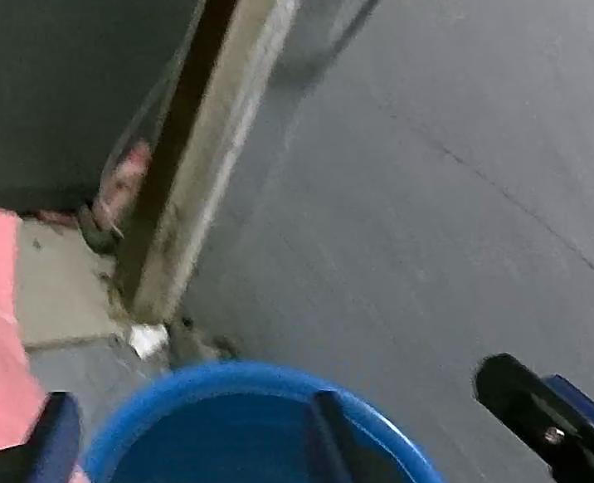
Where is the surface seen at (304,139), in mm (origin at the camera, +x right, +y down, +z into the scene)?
(15, -165, 817)

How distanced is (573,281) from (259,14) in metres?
0.55

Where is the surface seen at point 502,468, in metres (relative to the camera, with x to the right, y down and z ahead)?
(0.283, 0.284, 0.583)

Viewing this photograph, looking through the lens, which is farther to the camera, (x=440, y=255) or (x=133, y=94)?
(x=133, y=94)

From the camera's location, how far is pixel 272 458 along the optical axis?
0.39m

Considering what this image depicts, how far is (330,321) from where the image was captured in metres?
0.79

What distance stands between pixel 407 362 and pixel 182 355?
1.375 ft

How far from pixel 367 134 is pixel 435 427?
16.65 inches

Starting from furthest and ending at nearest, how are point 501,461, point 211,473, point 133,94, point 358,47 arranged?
point 133,94 → point 358,47 → point 501,461 → point 211,473

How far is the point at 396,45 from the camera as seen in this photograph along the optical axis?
27.06 inches

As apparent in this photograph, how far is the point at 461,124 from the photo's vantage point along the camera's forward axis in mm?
629

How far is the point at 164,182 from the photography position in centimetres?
84.3

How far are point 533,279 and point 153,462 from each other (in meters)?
0.47

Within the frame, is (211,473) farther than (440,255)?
No

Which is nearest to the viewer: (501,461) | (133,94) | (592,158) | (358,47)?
(592,158)

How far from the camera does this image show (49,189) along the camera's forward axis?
3.348ft

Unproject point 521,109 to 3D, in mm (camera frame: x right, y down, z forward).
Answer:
(282, -161, 571)

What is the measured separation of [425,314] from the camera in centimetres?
67.5

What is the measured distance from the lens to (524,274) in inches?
22.70

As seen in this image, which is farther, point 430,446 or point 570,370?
point 430,446

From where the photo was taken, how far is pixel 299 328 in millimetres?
834

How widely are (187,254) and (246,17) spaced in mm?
418

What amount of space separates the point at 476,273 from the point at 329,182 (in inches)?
10.79
